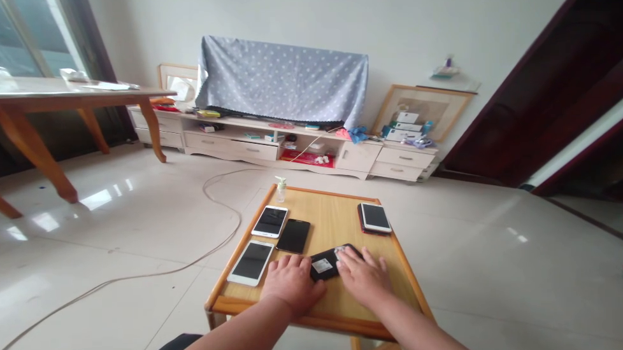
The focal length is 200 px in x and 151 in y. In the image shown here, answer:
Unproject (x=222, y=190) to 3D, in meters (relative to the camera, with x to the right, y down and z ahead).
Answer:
(-0.705, 0.158, 1.550)

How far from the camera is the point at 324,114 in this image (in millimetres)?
1809

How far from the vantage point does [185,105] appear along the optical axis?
1895 mm

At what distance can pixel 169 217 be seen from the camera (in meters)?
1.20

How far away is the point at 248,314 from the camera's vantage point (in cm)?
27.9

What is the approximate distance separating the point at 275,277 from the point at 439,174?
2596 mm

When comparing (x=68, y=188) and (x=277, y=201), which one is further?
(x=68, y=188)

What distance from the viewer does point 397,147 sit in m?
1.84

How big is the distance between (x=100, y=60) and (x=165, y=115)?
80.5cm

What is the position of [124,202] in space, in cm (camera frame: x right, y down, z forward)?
(-135.8, 26.0, 137.7)

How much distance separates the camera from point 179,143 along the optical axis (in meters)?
2.00

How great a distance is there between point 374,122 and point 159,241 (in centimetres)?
219.8

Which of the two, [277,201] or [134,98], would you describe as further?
[134,98]

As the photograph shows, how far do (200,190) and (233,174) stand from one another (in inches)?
13.79

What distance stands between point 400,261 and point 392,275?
65 millimetres

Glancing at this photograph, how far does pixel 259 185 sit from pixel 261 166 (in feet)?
1.22

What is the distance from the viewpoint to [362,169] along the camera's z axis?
80.46 inches

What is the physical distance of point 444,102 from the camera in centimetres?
202.4

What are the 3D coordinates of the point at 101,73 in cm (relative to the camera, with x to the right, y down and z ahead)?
(-196.9, -126.6, 177.4)

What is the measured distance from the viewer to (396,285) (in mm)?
469
